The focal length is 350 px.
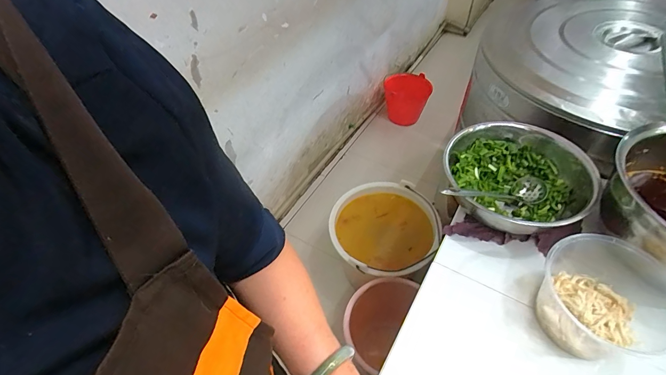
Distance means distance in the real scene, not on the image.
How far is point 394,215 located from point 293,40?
2.340 ft

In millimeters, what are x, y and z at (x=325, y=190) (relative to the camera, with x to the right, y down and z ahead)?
(-44, 14, 1925)

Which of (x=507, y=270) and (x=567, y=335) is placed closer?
(x=567, y=335)

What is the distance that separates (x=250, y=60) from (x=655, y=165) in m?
1.001

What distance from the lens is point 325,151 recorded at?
1.820 m

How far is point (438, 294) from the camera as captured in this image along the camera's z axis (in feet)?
2.008

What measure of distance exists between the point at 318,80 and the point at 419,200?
625mm

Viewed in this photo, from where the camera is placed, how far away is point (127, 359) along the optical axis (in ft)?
0.528

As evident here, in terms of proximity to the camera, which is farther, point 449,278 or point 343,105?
point 343,105

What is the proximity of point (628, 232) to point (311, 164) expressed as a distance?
1.299 metres

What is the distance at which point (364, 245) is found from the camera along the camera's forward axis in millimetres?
1217

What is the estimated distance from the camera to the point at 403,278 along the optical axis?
1109 mm

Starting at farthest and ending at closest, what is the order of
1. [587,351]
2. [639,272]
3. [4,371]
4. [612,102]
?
[612,102], [639,272], [587,351], [4,371]

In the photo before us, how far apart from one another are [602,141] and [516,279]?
1.210 feet

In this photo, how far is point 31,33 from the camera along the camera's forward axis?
0.151 m

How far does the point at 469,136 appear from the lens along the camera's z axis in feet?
2.420

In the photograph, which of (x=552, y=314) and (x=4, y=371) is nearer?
(x=4, y=371)

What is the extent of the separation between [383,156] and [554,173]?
1341 millimetres

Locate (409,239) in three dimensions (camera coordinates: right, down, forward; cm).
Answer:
(26.7, 18.2, 122.2)

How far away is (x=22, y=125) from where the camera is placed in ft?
0.472

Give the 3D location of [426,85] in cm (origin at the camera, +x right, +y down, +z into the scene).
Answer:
(55.3, -60.4, 206.5)

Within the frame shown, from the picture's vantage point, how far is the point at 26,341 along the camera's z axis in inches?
5.33

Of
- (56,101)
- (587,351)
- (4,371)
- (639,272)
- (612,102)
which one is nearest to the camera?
(4,371)
